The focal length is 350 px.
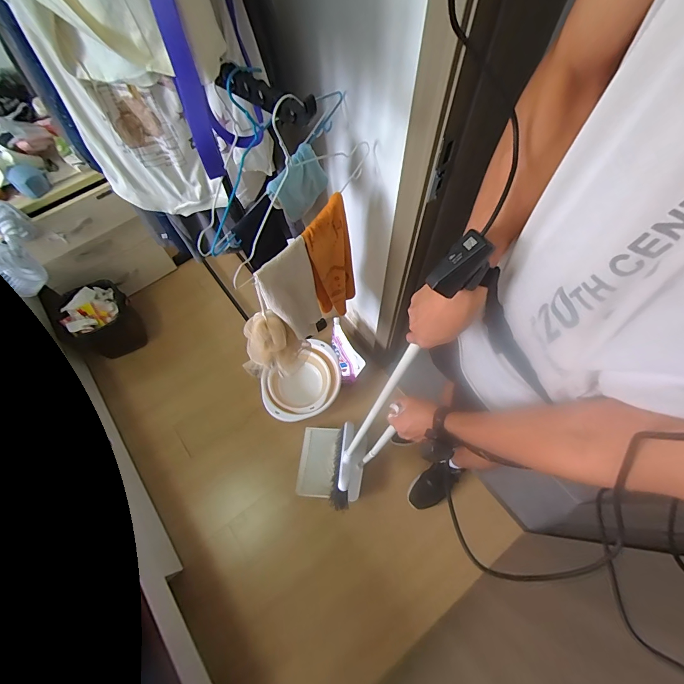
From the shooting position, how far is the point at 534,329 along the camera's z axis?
383 millimetres

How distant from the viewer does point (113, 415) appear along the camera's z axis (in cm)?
129.1

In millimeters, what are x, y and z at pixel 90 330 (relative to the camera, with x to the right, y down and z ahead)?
(-924, -42, 1278)

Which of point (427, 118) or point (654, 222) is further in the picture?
point (427, 118)

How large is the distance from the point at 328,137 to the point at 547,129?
50.8 cm

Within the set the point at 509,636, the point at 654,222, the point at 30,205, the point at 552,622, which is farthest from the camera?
the point at 30,205

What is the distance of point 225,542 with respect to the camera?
3.883 ft

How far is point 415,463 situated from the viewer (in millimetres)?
1312

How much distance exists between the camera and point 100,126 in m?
0.67

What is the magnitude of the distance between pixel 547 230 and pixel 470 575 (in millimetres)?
1197

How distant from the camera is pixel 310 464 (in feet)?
4.07

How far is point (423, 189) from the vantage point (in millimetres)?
633

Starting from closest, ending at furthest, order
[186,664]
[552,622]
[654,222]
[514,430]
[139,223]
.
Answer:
[654,222] < [514,430] < [552,622] < [186,664] < [139,223]

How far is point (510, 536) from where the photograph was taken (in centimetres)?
118.2

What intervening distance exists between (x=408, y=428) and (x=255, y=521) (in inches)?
35.33

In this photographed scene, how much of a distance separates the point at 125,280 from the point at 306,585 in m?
1.39

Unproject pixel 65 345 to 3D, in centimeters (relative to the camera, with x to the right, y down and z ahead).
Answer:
(-103.4, 1.3, 129.8)

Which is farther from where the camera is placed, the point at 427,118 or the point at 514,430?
the point at 427,118

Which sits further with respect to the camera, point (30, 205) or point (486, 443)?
point (30, 205)

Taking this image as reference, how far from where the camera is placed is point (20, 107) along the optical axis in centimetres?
114.2

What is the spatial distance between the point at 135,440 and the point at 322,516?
28.32 inches

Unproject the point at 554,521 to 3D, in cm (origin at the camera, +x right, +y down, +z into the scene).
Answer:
(70.1, 59.2, 114.9)

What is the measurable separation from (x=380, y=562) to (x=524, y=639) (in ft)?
1.93
